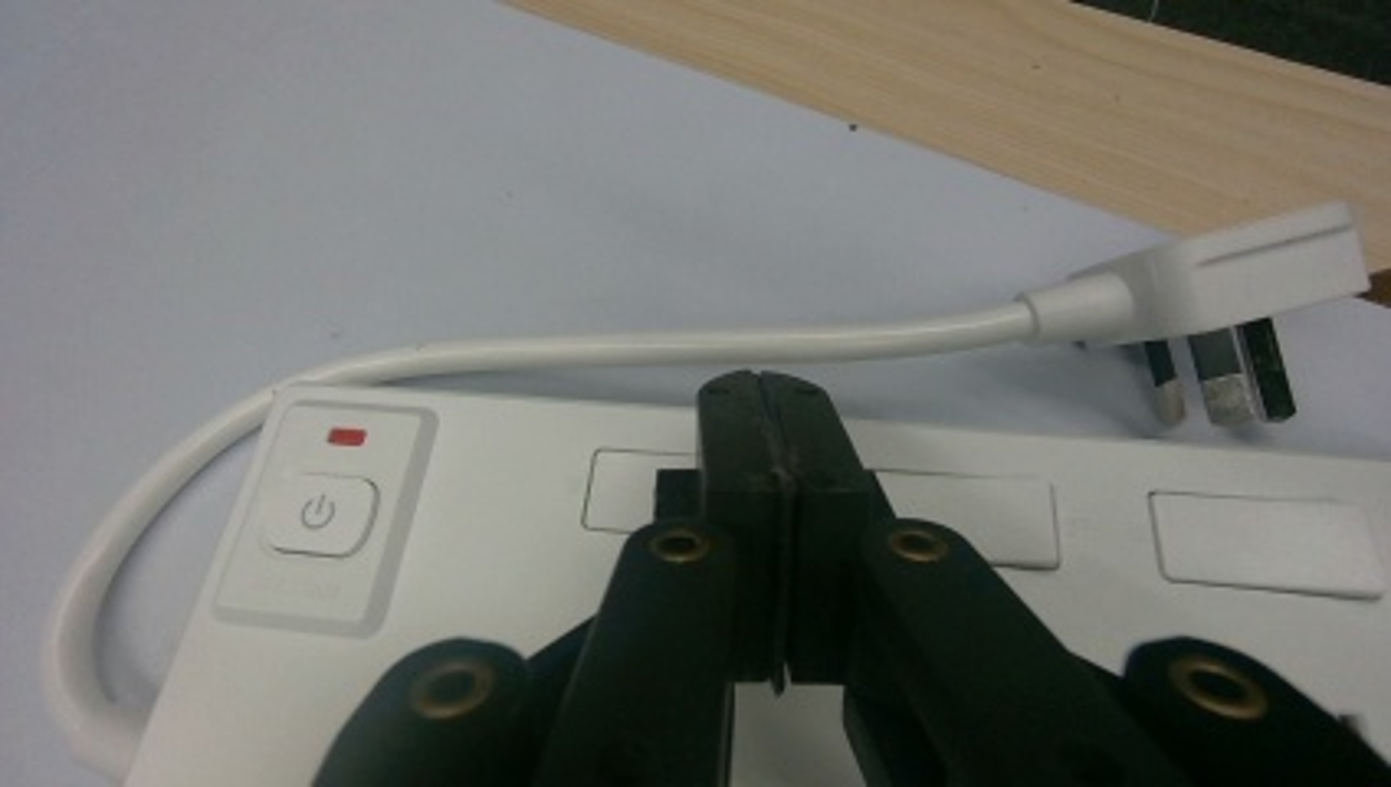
How far should the power strip at pixel (x=437, y=516) move left/right, up/down and forward/back, in the camera's frame, to reach where the red light at pixel (x=346, y=434) is? Answer in centimeters. Positive means right and up and forward. Format: JSON

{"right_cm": -1.9, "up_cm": 1.3, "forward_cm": 0.7}

Looking at the gripper camera image, is the power button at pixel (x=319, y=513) wider than 3.3cm? Format: JSON

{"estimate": false}

Camera directions only: what left/right, up/down and forward/back move takes the red light at pixel (x=346, y=434) to the power button at pixel (x=319, y=513)? Answer in centimeters. Use signs: + is right and up and forward. Format: JSON

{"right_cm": -0.1, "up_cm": -1.3, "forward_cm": -0.6}

